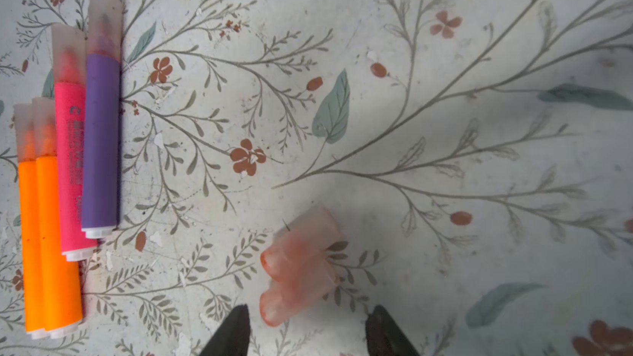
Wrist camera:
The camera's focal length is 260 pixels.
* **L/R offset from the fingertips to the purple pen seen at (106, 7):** Left 4.6 inches
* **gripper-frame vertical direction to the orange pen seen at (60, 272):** Down
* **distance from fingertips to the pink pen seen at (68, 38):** 8.1 inches
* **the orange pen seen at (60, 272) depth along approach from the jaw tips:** 1.9 inches
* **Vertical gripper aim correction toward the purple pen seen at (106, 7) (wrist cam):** Up
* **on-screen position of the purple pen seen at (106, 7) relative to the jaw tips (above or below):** Above
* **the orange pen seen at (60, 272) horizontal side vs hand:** Left
